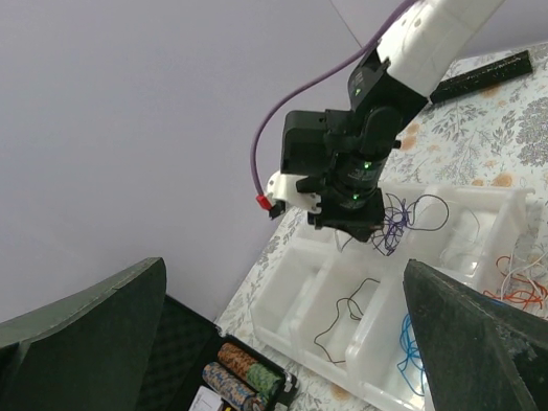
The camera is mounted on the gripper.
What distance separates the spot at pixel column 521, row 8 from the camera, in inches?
30.7 inches

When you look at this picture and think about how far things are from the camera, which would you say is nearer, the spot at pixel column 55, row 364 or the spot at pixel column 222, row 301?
the spot at pixel column 55, row 364

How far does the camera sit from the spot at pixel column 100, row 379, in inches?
3.9 inches

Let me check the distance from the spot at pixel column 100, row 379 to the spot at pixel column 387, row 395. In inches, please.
19.0 inches

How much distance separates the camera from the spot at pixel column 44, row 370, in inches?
3.0 inches

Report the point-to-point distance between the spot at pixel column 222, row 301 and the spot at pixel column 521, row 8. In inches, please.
33.4 inches

